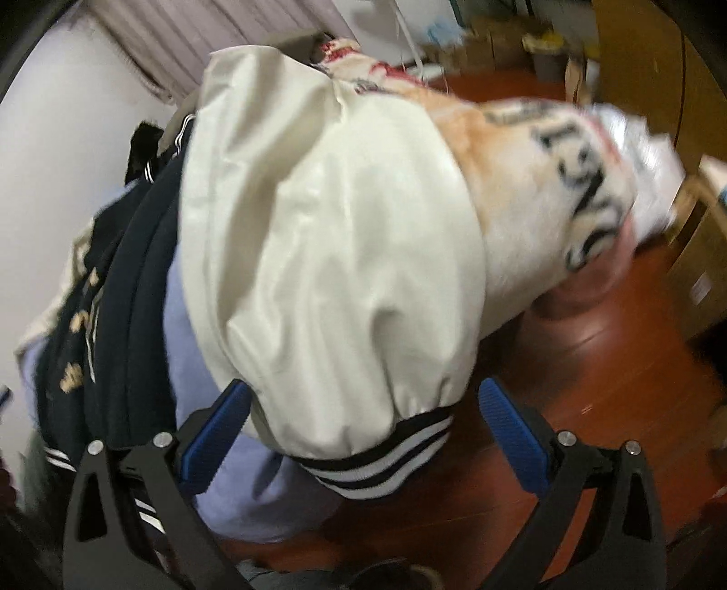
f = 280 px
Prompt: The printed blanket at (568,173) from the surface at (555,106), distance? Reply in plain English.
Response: About 46 mm apart.

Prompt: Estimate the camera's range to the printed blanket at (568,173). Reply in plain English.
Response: 86 mm.

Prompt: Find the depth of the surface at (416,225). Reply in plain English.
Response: About 91 mm from the camera.

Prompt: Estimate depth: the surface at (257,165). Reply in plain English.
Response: The surface at (257,165) sits about 99 mm away.

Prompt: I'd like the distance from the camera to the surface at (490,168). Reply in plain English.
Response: Around 94 mm.

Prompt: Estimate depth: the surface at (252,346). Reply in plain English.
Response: Its depth is about 92 mm.

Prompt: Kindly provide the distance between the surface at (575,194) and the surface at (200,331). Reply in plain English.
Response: Approximately 172 mm.

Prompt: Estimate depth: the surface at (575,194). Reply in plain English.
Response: It's 88 mm away.

